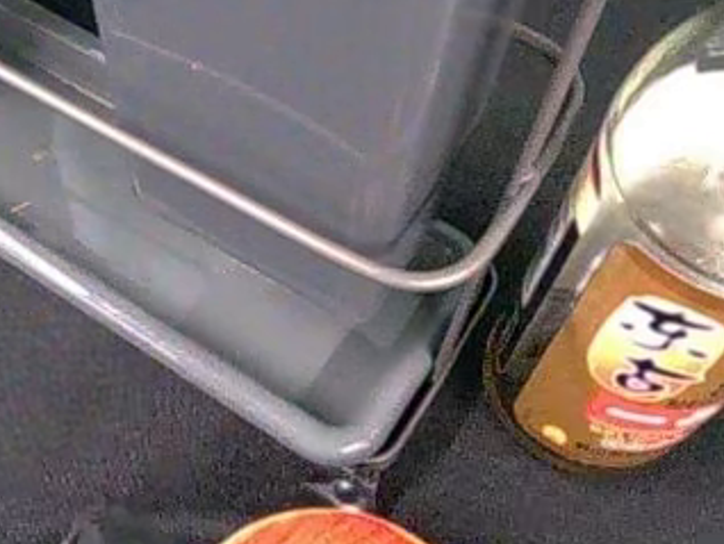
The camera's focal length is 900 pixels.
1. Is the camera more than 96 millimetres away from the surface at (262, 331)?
Yes.
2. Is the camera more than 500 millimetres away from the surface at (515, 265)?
No.
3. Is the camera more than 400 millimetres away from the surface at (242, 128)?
No.
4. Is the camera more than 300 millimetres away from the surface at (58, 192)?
No.
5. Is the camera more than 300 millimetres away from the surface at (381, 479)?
No.
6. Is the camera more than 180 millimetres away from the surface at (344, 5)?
No.
